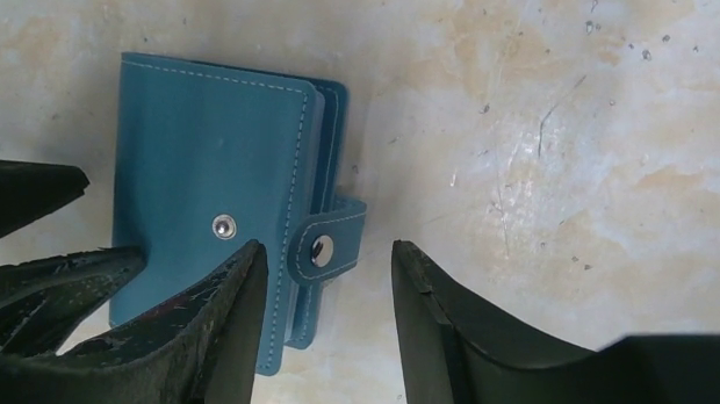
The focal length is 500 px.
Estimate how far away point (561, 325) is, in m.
0.187
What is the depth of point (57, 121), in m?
0.194
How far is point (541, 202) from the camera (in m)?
0.179
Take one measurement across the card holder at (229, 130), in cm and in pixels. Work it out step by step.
Physical span ≈ 8.9 cm
Edges: (114, 200), (360, 236)
Span in pixels = √((360 - 114)² + (236 - 200)²) = 249 px
